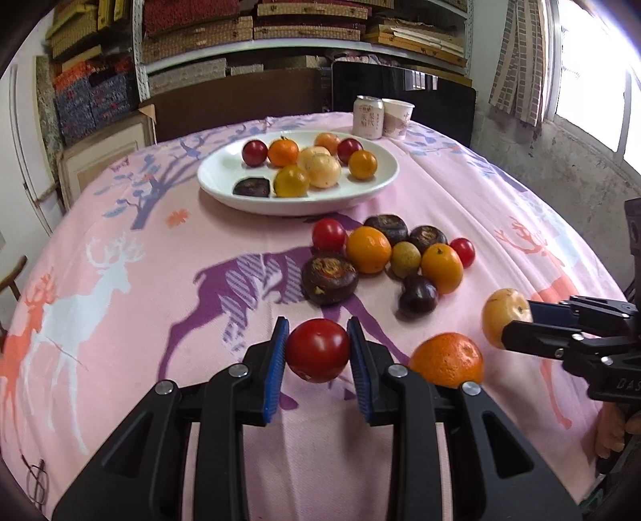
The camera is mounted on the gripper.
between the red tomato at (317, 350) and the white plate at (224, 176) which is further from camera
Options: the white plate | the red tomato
the white plate
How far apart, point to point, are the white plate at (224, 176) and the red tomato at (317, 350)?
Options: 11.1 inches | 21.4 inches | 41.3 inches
11.1 inches
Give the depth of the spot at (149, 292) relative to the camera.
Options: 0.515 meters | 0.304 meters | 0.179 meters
0.179 meters
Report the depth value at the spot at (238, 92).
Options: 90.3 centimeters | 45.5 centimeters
90.3 centimeters
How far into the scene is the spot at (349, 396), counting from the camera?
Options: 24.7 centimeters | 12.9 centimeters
12.9 centimeters
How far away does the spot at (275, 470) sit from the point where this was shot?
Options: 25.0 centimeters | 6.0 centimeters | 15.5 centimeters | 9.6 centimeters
9.6 centimeters
